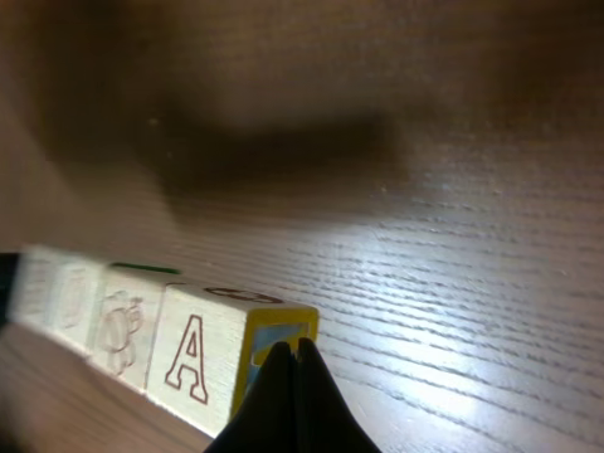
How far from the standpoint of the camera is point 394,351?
0.570 ft

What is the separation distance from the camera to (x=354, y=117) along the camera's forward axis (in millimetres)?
154

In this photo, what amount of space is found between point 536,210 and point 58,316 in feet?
0.531

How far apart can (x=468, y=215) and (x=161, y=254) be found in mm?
154

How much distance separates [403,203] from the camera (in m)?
0.155

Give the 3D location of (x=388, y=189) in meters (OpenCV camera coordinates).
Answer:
(0.032, -0.014, 0.156)

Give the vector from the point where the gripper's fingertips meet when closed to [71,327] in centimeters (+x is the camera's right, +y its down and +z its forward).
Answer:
(-7.0, -0.2, 3.3)

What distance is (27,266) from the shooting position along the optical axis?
0.147 metres

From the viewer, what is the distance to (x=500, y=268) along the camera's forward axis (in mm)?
146

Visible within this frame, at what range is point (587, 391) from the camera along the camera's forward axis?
145 millimetres

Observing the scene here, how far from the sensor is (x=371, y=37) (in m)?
0.143

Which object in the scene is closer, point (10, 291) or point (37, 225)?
point (10, 291)

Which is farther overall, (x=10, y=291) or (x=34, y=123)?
(x=34, y=123)

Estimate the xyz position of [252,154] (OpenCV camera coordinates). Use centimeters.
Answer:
(-2.2, -3.1, 17.7)

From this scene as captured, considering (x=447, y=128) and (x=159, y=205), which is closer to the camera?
(x=447, y=128)

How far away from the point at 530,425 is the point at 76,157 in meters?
0.255

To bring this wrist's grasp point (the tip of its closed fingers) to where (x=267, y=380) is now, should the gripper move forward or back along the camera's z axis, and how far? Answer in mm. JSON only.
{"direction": "back", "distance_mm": 20}

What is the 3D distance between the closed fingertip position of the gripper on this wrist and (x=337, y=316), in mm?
89

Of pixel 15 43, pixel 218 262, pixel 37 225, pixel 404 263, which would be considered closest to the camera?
pixel 404 263

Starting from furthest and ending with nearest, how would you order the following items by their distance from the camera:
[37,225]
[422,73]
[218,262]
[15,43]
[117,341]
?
[37,225]
[15,43]
[218,262]
[422,73]
[117,341]

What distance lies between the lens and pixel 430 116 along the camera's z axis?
142 millimetres

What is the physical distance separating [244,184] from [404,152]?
7.2 cm

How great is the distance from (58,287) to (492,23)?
0.164 metres

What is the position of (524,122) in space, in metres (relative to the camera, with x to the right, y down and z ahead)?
(0.070, -0.033, 0.131)

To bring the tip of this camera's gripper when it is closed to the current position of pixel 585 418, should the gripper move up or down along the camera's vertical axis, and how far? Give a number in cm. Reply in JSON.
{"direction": "down", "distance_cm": 3.3}

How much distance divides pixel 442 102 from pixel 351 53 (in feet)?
0.121

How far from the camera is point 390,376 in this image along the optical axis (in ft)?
0.584
